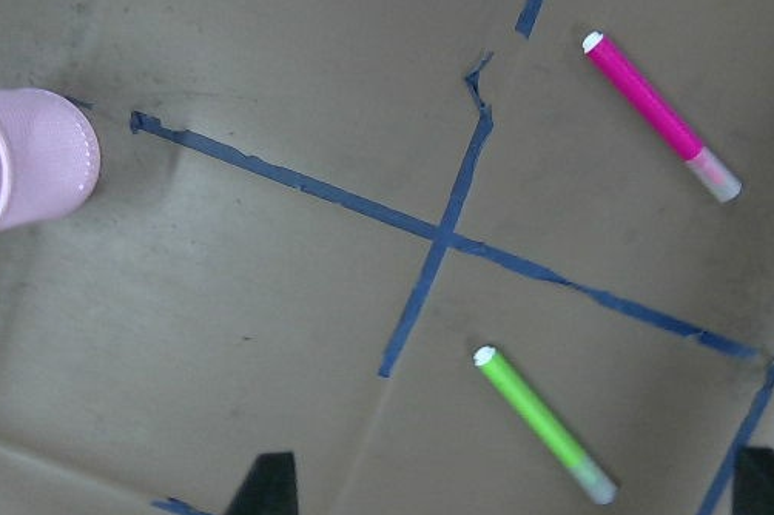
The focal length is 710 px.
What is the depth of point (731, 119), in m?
0.447
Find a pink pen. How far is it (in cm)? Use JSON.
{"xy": [603, 53], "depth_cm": 43.0}
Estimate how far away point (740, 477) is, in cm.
14.1
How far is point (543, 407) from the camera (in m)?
0.465
